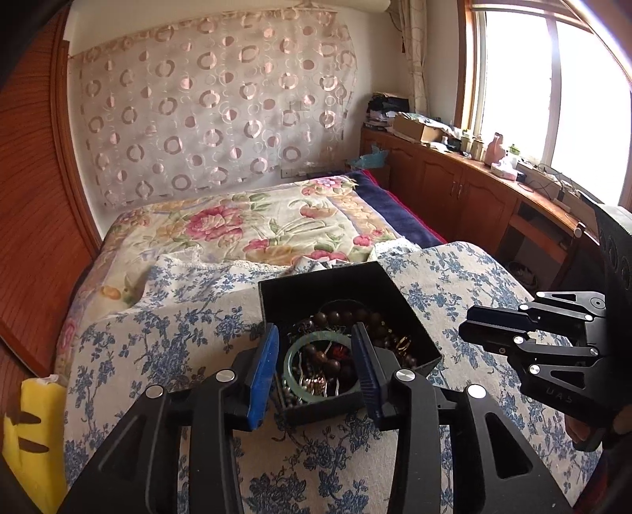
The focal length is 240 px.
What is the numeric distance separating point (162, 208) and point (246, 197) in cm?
46.6

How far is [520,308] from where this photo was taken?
0.135 metres

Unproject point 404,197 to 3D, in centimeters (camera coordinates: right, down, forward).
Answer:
(67.8, -54.5, 171.7)

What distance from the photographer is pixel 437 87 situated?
4.550ft

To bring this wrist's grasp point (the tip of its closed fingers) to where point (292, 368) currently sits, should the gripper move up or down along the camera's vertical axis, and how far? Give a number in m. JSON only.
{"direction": "down", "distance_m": 0.052}

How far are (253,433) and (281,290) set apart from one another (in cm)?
14.0

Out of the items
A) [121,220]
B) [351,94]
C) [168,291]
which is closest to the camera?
[168,291]

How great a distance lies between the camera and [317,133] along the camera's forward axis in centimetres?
181.4

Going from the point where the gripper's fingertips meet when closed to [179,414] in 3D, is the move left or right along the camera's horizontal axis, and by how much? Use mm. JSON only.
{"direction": "left", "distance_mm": 43}

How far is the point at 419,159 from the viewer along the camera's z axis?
1453 millimetres

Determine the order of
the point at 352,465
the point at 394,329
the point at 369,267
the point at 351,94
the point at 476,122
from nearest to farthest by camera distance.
the point at 352,465 < the point at 394,329 < the point at 369,267 < the point at 476,122 < the point at 351,94

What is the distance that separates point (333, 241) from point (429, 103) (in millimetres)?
1723

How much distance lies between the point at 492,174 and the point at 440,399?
1.455m

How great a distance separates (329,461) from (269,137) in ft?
6.637

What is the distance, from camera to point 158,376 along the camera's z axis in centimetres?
19.8

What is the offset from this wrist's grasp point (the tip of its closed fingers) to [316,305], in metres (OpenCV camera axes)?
(0.001, 0.003, 0.126)

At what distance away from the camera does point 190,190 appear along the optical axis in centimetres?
172.4

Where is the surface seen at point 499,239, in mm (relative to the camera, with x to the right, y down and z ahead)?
(1013, -164, 1048)

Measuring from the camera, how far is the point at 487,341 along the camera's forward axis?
0.132 metres

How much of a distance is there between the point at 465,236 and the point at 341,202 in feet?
2.704

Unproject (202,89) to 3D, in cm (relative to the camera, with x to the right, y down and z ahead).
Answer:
(-83.2, -131.8, 126.9)

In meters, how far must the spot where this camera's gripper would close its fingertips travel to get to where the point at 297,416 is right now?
0.076

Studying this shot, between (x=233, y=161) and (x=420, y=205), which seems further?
(x=233, y=161)

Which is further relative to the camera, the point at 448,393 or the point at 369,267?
the point at 369,267

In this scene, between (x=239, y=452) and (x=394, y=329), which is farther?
(x=394, y=329)

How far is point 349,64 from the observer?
1483mm

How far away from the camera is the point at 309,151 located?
1888 millimetres
